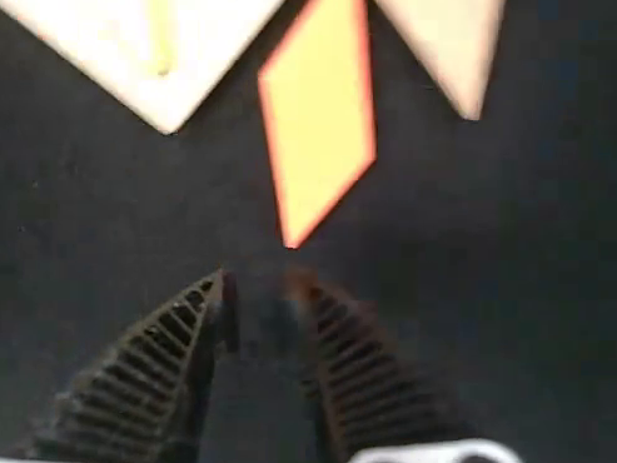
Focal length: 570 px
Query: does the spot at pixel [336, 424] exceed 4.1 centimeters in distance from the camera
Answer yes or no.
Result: Yes
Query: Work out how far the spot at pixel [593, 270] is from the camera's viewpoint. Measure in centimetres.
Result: 18.0 centimeters
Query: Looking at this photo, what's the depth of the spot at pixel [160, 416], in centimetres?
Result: 8.9 centimeters
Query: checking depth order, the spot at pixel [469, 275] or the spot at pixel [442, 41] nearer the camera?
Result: The spot at pixel [442, 41]
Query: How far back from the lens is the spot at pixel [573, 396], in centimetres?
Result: 20.0 centimeters
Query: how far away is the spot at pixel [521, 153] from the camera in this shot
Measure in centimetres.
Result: 16.2 centimeters
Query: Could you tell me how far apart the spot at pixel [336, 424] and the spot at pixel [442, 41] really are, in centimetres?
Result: 10.1 centimeters
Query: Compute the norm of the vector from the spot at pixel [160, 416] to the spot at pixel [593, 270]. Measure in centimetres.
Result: 14.3 centimeters
